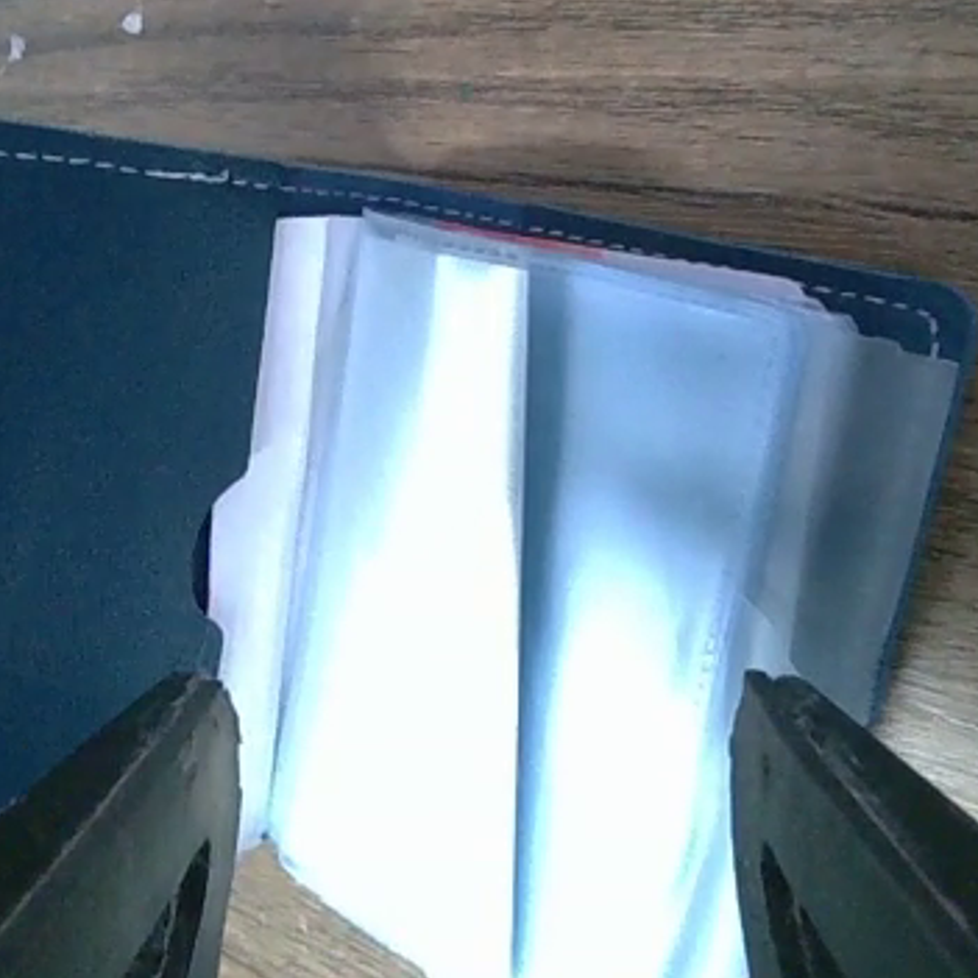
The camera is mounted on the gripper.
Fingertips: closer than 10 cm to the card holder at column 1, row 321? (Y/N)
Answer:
Y
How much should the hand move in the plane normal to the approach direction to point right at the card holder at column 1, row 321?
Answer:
left by 5.1 cm; up by 2.6 cm
